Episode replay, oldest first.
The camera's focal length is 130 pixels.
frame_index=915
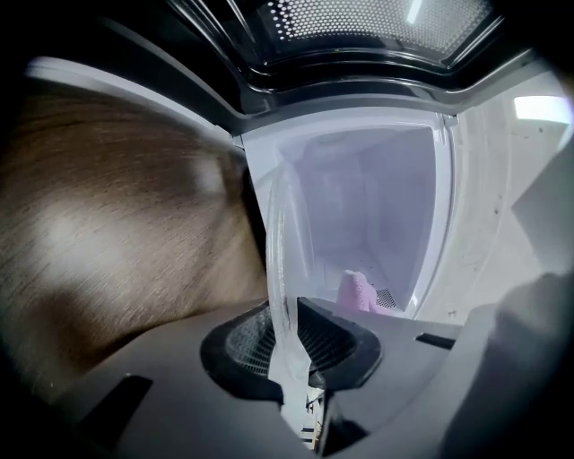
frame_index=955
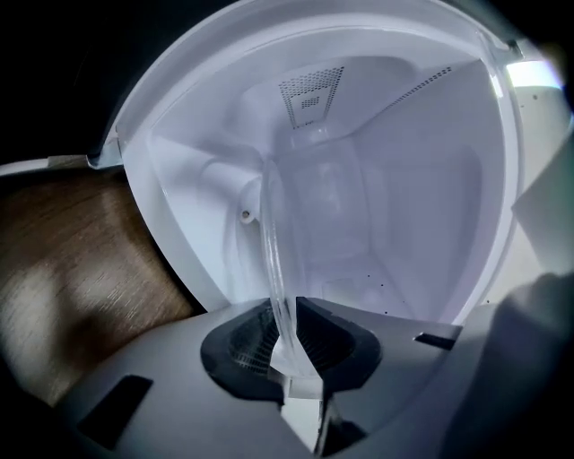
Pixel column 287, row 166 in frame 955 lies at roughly 27.4 centimeters from the camera.
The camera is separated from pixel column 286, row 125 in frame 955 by 15.4 centimeters.
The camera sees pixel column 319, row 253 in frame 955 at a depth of 34.7 centimeters.
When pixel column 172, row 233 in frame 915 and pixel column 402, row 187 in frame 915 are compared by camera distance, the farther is pixel column 402, row 187 in frame 915.
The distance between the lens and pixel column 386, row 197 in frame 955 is 21.0 centimeters.
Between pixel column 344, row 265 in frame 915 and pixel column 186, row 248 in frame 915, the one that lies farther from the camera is pixel column 344, row 265 in frame 915.
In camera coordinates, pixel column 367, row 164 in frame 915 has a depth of 29.5 centimeters.
